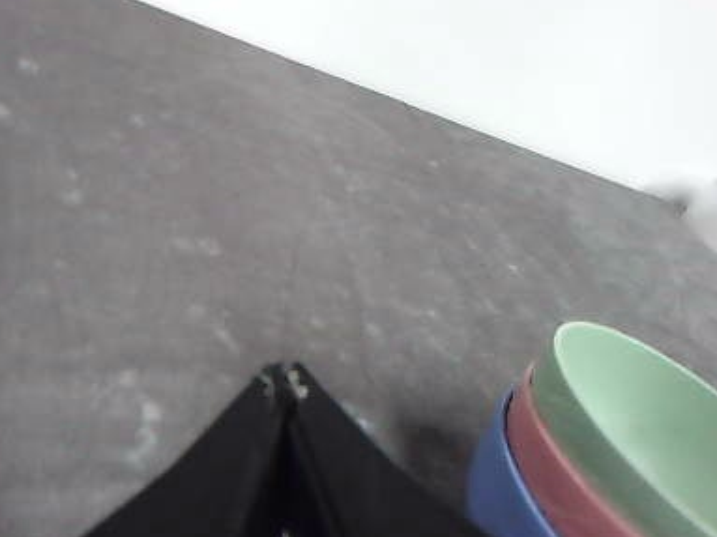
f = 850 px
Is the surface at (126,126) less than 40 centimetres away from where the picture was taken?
No.
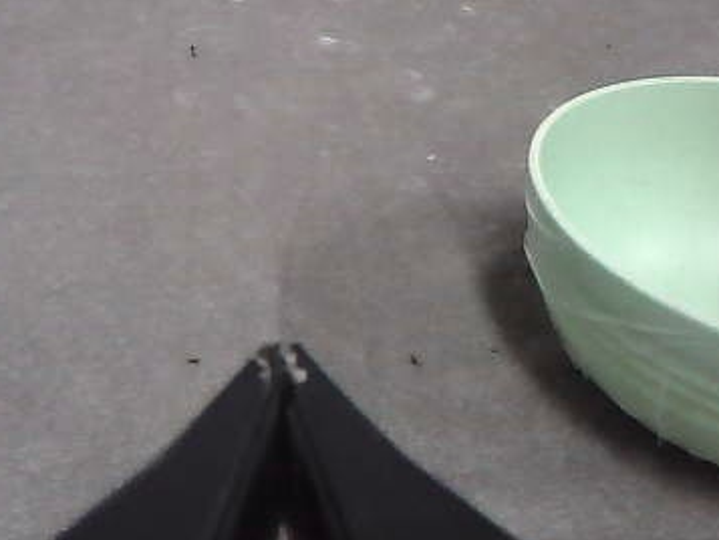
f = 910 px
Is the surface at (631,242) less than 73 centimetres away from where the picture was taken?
Yes.
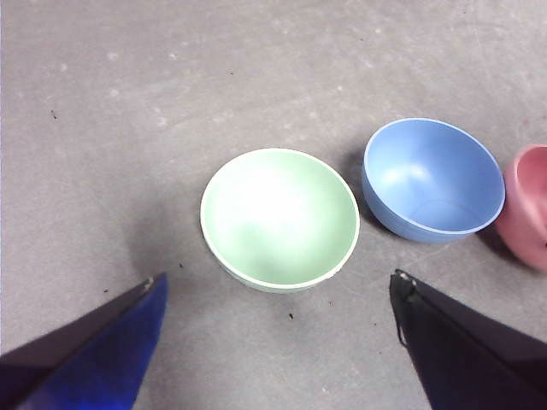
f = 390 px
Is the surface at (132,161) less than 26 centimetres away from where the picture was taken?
No.
